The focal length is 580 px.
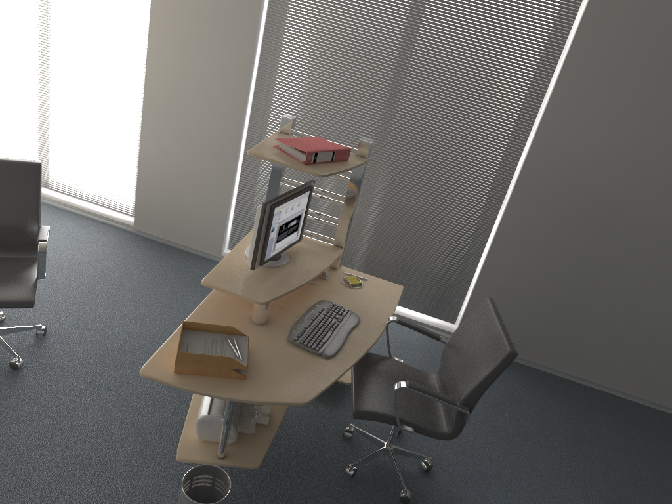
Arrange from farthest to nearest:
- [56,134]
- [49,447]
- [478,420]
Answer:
[56,134] → [478,420] → [49,447]

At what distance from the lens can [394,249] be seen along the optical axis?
14.7 ft

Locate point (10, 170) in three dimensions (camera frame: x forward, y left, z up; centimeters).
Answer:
(320, 179, 45)

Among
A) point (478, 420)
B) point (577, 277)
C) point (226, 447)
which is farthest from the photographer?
point (577, 277)

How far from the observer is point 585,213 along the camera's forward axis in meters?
3.96

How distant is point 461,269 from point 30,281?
114 inches

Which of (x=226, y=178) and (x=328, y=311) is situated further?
(x=226, y=178)

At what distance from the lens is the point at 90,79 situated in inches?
178

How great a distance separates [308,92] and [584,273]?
92.5 inches

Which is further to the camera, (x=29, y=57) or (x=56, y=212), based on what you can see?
(x=56, y=212)

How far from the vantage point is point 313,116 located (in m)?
4.22

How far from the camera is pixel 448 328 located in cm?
462

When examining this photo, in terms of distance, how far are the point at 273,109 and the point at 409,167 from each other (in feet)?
3.53

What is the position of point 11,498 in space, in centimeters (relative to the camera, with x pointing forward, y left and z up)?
(261, 145, -110)

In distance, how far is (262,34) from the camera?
13.5 feet

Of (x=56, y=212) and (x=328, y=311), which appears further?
(x=56, y=212)

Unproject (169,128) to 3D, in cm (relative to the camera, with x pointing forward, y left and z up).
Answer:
(445, 127, 94)

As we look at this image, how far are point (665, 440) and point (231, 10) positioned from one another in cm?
424

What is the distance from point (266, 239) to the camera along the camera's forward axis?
116 inches

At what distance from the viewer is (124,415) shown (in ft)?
10.4

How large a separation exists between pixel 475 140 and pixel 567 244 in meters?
0.98

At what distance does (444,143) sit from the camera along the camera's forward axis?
4.06 metres

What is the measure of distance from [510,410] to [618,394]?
1057 millimetres
